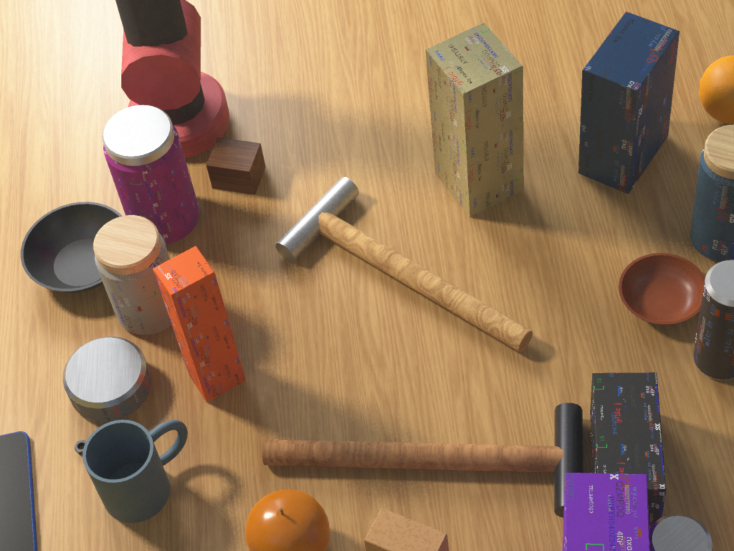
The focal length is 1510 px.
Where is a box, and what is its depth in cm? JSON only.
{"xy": [200, 323], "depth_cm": 142.7}
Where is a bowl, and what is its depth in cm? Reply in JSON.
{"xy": [66, 247], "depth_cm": 165.4}
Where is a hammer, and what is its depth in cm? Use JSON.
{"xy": [394, 264], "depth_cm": 157.7}
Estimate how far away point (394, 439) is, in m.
1.48
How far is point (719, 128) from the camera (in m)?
1.48
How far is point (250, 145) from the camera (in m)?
1.67
